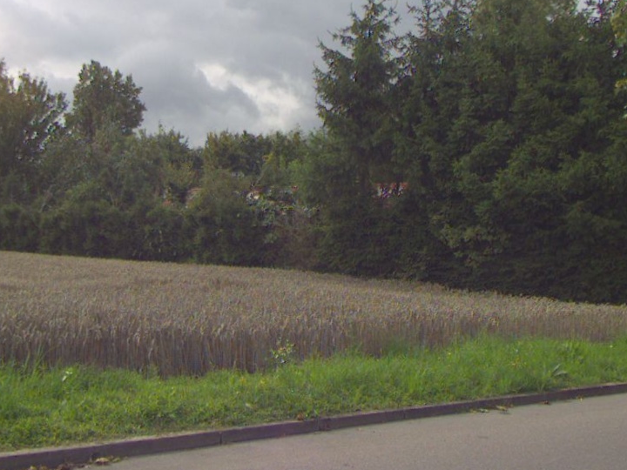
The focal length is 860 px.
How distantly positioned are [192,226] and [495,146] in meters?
11.6

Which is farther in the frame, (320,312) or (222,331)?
(320,312)

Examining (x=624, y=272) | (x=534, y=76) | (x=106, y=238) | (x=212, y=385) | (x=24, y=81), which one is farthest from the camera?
(x=24, y=81)

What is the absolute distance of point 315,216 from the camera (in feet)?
92.1

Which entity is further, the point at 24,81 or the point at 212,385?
the point at 24,81

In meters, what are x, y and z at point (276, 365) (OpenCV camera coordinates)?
(-0.37, 1.22, 8.34)

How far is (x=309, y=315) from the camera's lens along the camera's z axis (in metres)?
9.98

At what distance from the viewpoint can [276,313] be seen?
9846mm

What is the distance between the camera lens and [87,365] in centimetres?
739

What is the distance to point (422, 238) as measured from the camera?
24.6 metres

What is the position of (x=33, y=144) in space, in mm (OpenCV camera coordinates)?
(-16226, -5124, 48012)

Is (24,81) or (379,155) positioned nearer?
(379,155)

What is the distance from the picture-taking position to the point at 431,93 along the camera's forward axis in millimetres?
24311

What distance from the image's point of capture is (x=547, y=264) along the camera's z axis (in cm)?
2251

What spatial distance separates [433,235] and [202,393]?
17.9 metres

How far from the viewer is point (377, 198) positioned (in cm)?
2623

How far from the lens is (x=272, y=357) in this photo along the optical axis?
838 cm

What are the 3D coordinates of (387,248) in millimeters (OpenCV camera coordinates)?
(2082, 392, 25579)

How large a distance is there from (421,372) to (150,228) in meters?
24.7

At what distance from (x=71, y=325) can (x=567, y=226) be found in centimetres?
1621

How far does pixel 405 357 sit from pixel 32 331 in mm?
3724

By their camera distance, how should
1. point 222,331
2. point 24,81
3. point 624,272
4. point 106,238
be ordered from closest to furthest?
1. point 222,331
2. point 624,272
3. point 106,238
4. point 24,81

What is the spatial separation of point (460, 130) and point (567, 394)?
15468mm
